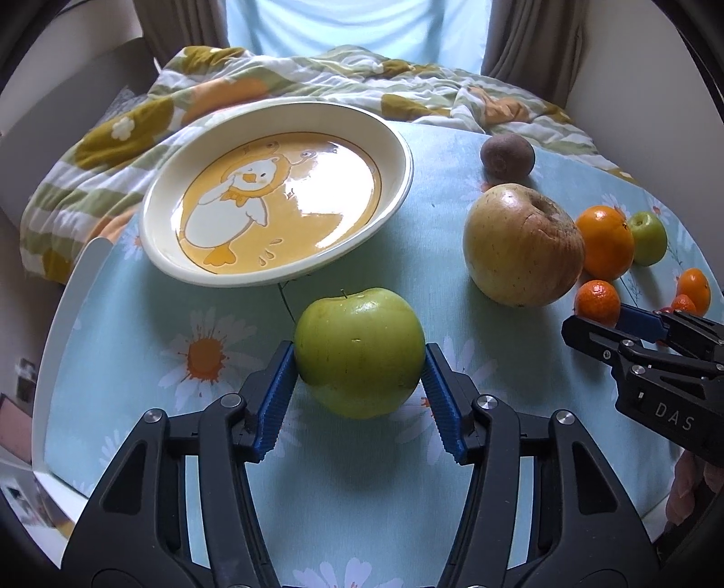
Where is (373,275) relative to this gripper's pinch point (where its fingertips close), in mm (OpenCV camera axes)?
(8, -36, 36)

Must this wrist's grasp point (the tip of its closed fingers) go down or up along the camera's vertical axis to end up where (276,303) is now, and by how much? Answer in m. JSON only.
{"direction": "up", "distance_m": 0.019}

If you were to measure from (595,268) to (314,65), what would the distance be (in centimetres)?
91.9

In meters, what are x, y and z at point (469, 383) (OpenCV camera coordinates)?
(0.038, 0.037, 0.086)

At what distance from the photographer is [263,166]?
214 mm

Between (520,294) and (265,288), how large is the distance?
14.2cm

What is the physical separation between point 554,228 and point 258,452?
0.14 metres

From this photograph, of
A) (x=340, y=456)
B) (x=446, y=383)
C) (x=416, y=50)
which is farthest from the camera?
(x=416, y=50)

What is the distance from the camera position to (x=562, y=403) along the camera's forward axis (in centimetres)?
12.0

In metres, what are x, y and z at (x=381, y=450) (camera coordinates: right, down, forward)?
(0.010, 0.083, 0.115)

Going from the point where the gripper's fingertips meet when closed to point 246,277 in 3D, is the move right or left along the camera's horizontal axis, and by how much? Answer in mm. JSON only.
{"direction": "left", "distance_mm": 52}

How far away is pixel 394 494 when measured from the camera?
102 mm

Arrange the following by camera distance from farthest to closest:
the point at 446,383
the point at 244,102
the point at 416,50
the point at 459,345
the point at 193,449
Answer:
the point at 416,50 > the point at 244,102 > the point at 459,345 > the point at 446,383 > the point at 193,449

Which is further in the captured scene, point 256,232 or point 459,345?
point 256,232

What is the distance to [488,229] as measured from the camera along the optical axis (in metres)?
0.12

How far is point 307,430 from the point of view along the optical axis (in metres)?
0.12

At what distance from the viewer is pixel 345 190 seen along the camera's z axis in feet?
0.64

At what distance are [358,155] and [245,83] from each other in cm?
67.8

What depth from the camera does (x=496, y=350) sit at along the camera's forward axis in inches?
5.53

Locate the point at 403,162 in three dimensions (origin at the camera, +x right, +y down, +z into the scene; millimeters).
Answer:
(29, -76, 171)

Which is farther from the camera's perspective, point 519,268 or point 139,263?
point 139,263

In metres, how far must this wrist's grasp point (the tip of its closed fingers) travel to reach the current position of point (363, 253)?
0.07

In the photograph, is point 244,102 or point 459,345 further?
point 244,102

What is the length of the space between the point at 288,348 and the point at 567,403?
160 mm

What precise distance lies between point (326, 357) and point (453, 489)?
96 mm

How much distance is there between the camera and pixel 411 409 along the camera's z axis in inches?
4.94

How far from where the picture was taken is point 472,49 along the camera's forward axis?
99.5 cm
